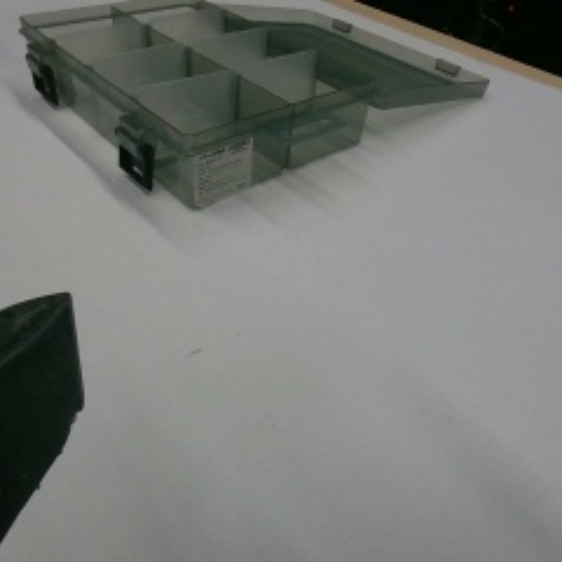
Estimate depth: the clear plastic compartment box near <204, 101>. 27.8 centimeters.
